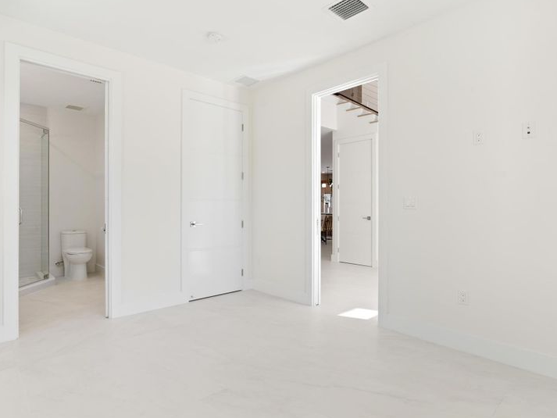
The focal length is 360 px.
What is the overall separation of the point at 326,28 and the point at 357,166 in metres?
3.86

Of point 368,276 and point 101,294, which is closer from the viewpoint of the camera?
point 101,294

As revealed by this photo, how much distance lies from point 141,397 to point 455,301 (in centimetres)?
240

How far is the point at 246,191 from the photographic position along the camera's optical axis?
483 centimetres

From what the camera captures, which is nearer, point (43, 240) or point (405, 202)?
point (405, 202)

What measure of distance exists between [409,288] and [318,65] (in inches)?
98.8

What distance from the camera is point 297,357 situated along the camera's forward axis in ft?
8.98

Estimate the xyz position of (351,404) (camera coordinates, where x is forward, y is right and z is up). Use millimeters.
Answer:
(2103, 404, -1097)

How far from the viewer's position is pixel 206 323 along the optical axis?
3457 millimetres

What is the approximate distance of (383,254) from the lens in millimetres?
3436

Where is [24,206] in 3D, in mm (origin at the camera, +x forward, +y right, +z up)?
(4887, -3532, 33)

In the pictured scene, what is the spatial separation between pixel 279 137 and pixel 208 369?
2869mm

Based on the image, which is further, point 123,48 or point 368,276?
point 368,276

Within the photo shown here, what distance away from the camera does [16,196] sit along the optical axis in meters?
3.00

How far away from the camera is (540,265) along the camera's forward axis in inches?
102

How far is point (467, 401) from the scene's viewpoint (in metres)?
2.18

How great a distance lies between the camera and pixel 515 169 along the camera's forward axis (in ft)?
8.77

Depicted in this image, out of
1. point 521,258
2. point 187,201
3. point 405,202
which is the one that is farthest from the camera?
point 187,201

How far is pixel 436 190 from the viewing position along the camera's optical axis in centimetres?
309

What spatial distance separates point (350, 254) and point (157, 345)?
4.67 meters

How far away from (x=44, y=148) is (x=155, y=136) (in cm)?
246

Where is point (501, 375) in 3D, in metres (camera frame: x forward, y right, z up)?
(2.53, 1.48, -1.10)

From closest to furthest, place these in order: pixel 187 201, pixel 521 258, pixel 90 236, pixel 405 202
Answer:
pixel 521 258 < pixel 405 202 < pixel 187 201 < pixel 90 236
